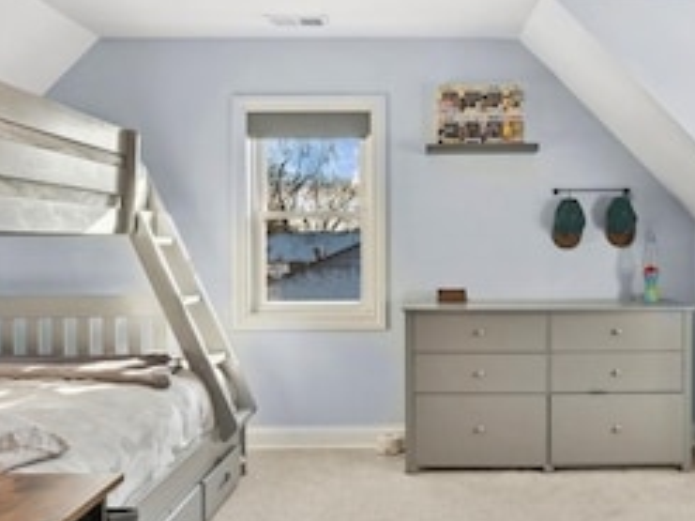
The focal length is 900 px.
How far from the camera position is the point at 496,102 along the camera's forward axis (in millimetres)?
4978

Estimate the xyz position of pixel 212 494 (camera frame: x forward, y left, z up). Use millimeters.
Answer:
(3872, 556, -981)

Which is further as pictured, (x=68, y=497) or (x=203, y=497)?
(x=203, y=497)

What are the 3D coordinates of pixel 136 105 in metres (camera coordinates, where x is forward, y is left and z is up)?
(5.12, 1.16, 0.86)

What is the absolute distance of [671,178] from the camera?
15.3ft

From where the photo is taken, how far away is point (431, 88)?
16.4ft

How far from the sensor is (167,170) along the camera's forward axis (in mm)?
5115

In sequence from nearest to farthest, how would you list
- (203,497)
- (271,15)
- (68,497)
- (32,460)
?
(68,497)
(32,460)
(203,497)
(271,15)

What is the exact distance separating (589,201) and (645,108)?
93 cm

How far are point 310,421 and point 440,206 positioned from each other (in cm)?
140

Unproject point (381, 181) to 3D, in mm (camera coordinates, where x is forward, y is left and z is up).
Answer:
(5049, -202, 443)

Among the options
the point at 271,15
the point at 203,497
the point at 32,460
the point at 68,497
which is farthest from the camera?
the point at 271,15

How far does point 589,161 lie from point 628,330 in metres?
1.04

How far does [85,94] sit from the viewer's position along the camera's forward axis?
5.13 meters

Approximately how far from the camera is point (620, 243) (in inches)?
194

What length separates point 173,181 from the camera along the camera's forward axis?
5.10 meters

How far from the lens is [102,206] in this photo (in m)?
3.57

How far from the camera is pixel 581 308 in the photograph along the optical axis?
4.46 metres

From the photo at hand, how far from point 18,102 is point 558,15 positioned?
95.7 inches

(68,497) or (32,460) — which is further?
(32,460)

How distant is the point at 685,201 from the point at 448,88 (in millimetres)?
1440

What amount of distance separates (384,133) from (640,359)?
6.04ft

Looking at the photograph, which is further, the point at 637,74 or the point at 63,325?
the point at 63,325
